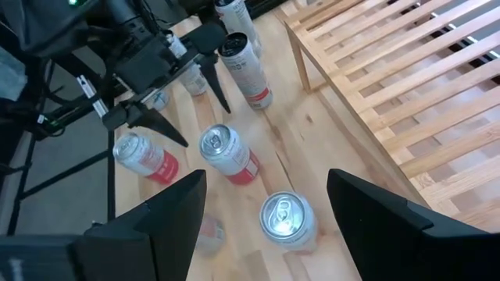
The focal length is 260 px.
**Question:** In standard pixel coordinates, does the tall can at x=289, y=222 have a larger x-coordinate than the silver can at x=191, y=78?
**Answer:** Yes.

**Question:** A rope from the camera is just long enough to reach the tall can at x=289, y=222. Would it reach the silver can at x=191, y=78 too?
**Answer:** No.

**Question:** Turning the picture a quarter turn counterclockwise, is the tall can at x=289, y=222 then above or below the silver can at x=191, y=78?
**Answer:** Above.

